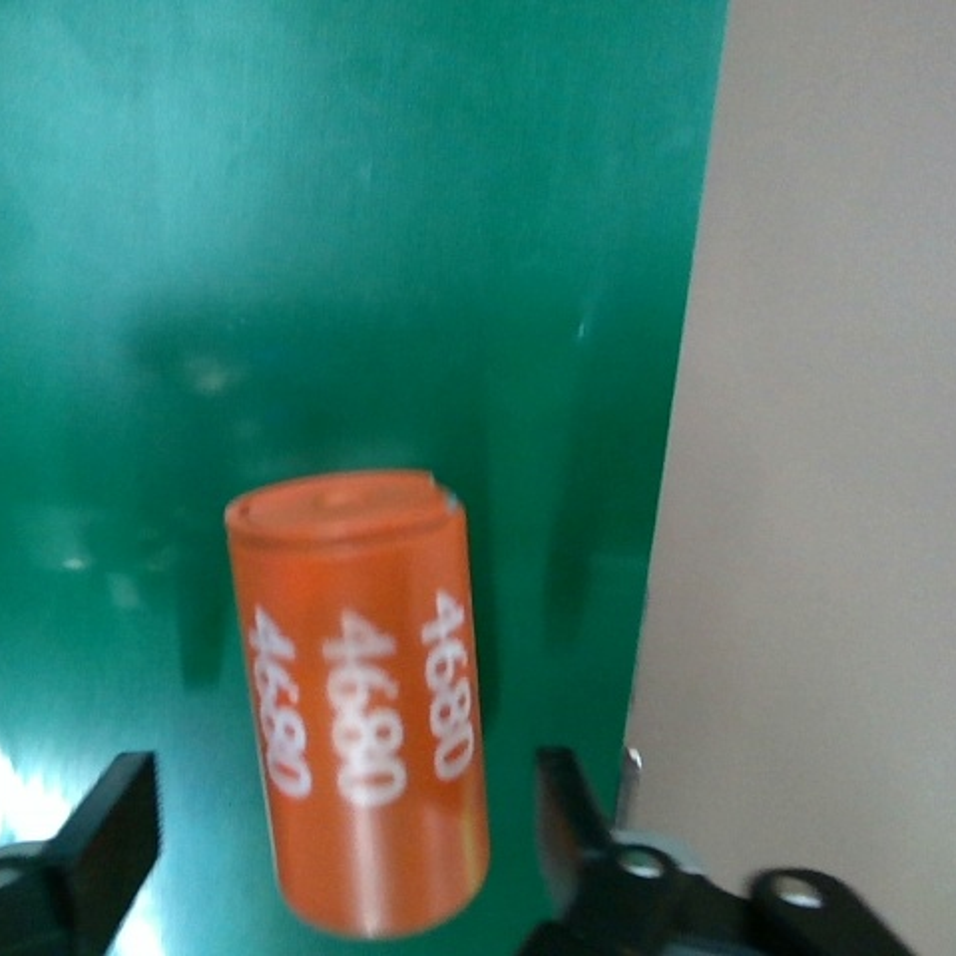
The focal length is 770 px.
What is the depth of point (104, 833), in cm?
12.6
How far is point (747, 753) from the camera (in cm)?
27.1
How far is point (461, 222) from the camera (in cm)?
15.5
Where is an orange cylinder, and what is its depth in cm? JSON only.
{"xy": [349, 562], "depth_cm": 12.7}
